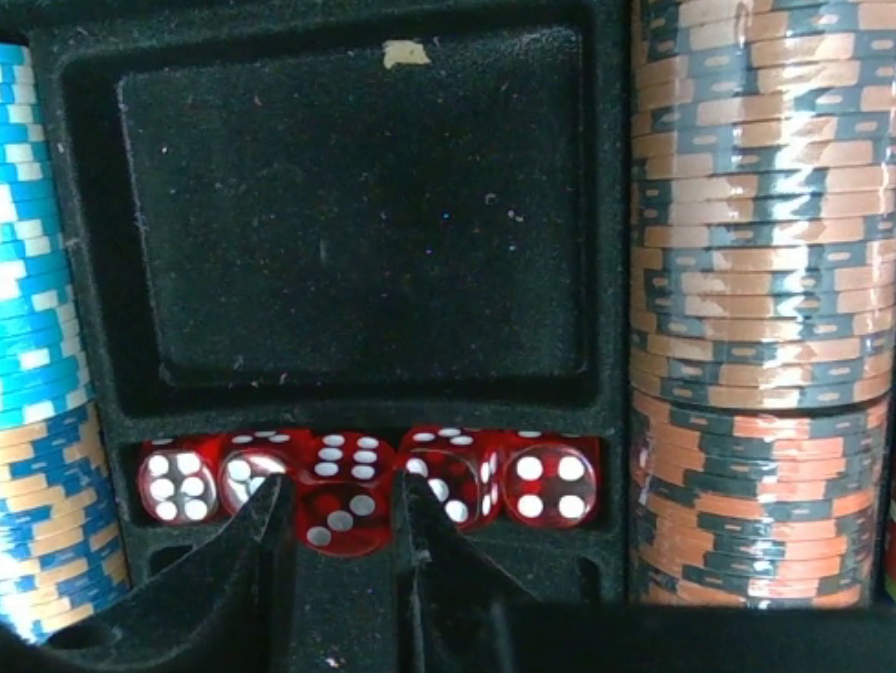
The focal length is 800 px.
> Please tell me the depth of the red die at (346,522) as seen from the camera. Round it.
15 cm
